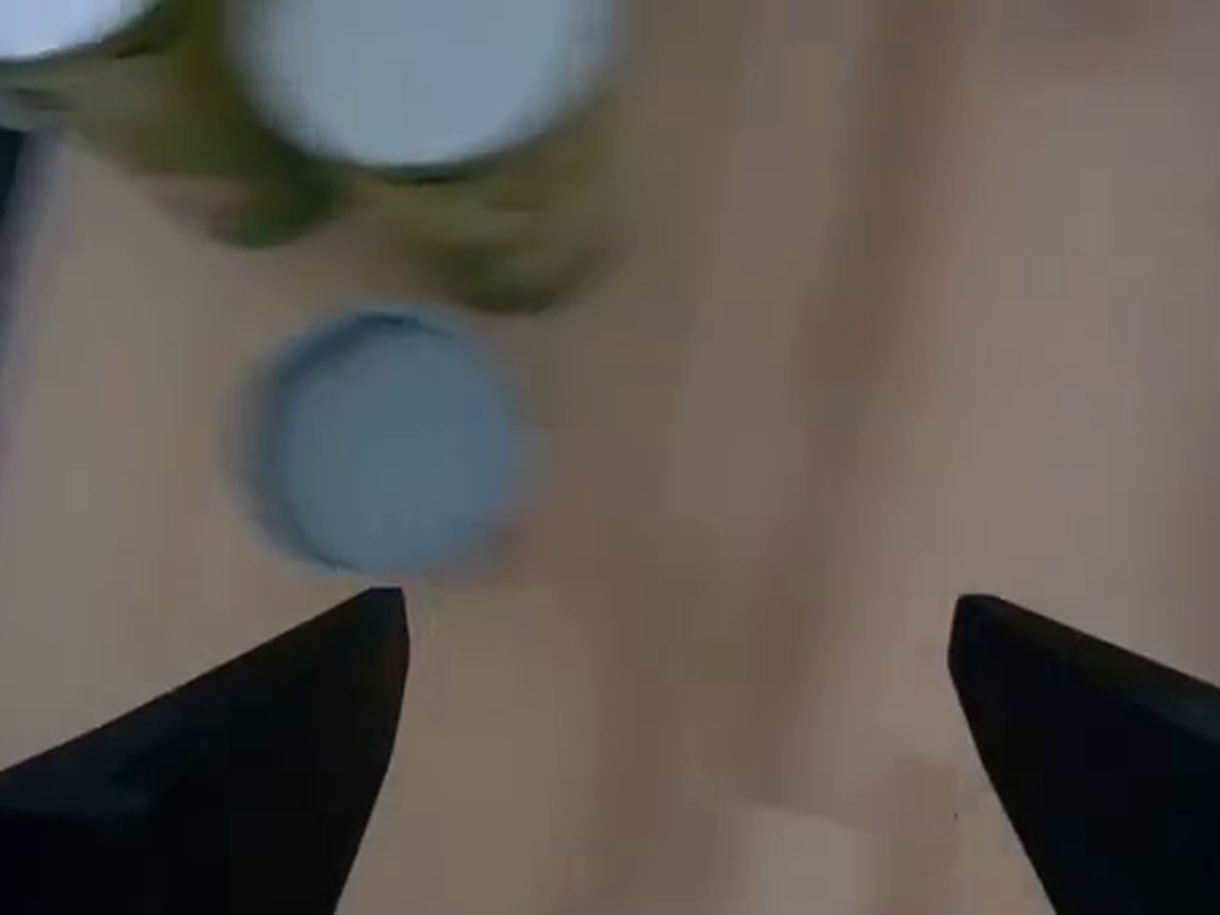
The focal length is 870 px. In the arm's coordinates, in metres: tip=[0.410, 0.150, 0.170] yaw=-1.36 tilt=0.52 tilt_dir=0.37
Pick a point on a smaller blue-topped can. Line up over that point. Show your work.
Smaller blue-topped can: at (389, 440)
Spot straight below the gripper: (705, 633)
Offset right in the picture ≈ -0.068 m
Offset up in the picture ≈ 0.043 m
Picture right, in the arm's axes = (cos(yaw), sin(yaw)) = (cos(-1.36), sin(-1.36)) = (0.209, -0.978)
Picture up, in the arm's axes = (-sin(yaw), cos(yaw)) = (0.978, 0.209)
Move = offset right · picture right + offset up · picture up = -0.068 · (0.209, -0.978) + 0.043 · (0.978, 0.209) = (0.028, 0.075) m
Target = tip + move = (0.410, 0.150) + (0.028, 0.075) = (0.438, 0.225) m
Length of the move = √(0.028² + 0.075²) = 0.080 m
Already lined up (within 0.02 m)? 0.080 ≥ 0.02, so no
